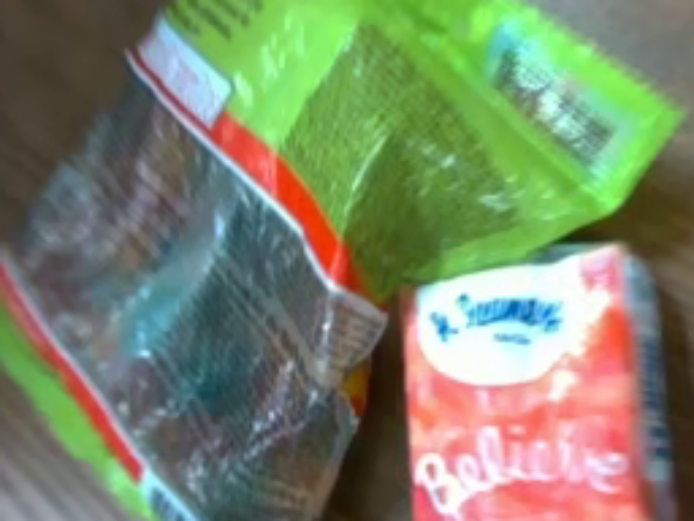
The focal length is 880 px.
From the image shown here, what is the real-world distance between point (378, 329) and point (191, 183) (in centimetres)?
6.4

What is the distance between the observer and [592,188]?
18.4 centimetres

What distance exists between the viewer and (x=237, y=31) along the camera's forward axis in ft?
0.724

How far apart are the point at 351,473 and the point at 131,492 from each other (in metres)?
0.054

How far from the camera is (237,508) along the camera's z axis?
20.0 centimetres

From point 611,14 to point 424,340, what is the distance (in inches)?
3.91

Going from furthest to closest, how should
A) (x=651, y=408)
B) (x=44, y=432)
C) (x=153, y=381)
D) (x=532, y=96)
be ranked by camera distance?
(x=44, y=432) > (x=153, y=381) > (x=532, y=96) > (x=651, y=408)

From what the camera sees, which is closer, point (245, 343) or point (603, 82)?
point (603, 82)

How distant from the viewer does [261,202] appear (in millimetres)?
207

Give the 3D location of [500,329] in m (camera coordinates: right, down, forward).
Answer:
(0.032, 0.014, 0.178)

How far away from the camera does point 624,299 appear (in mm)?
171

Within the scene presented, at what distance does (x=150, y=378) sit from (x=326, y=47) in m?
0.087

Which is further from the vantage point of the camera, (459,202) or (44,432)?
(44,432)

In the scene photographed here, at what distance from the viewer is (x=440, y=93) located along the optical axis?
7.34 inches

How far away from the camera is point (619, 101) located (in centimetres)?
17.7

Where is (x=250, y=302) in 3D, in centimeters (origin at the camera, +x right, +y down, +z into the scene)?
(-2.0, 0.9, 20.6)

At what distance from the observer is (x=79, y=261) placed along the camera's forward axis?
0.243 m

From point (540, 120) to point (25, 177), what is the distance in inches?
6.88

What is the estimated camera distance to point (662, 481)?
16.2 centimetres

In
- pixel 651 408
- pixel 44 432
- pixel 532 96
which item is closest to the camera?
pixel 651 408

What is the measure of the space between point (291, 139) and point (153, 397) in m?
0.069

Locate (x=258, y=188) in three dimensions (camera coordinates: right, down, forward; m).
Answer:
(-0.019, -0.016, 0.208)
